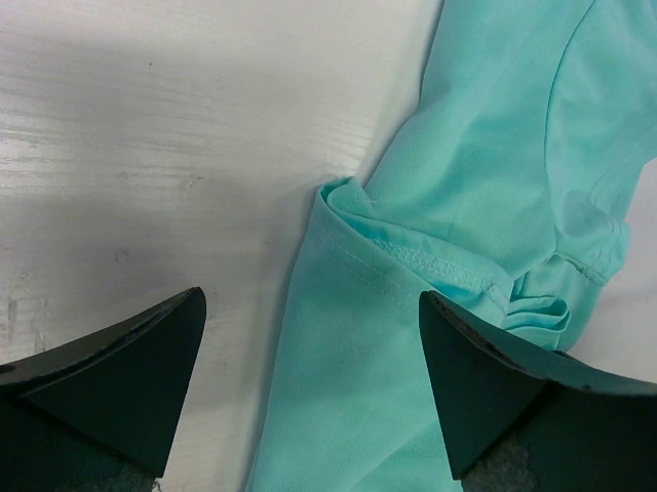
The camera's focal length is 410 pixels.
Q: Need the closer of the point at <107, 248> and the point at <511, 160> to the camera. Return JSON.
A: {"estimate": "point at <107, 248>"}
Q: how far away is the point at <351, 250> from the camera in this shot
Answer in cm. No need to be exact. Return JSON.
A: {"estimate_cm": 17}
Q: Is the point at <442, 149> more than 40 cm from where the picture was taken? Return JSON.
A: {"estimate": false}
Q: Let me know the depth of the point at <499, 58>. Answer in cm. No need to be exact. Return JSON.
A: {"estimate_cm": 19}
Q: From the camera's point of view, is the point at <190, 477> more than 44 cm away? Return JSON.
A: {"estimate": false}
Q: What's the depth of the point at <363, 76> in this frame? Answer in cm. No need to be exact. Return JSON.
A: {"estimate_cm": 18}
